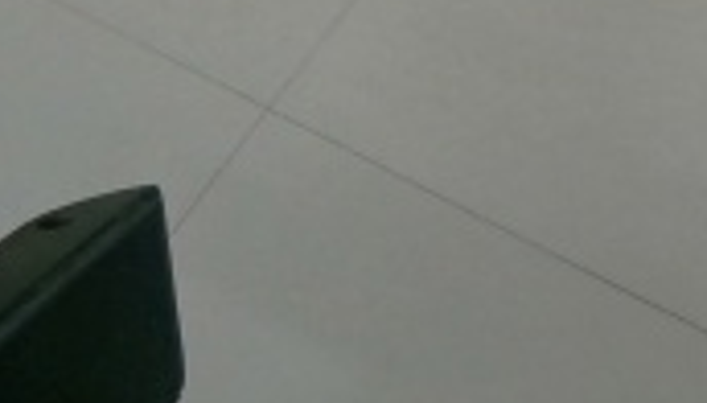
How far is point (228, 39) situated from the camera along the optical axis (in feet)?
0.75

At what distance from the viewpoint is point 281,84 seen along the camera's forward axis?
219 millimetres

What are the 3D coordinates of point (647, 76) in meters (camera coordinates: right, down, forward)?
(0.068, -0.029, 0.199)

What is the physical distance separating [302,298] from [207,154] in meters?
0.04

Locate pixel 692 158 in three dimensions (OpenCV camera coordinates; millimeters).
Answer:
(75, -9, 189)

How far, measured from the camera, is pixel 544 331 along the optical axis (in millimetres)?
181

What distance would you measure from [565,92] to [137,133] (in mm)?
100

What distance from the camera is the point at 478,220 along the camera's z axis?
0.637 ft

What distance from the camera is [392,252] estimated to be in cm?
19.6

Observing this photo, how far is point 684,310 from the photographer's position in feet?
0.58

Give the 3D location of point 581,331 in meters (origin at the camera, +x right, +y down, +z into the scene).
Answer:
(0.047, 0.027, 0.179)

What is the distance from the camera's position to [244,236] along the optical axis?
0.673 feet

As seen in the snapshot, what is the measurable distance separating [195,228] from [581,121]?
89 millimetres

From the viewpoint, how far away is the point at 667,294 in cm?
17.8

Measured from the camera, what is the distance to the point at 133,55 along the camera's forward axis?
0.761 feet
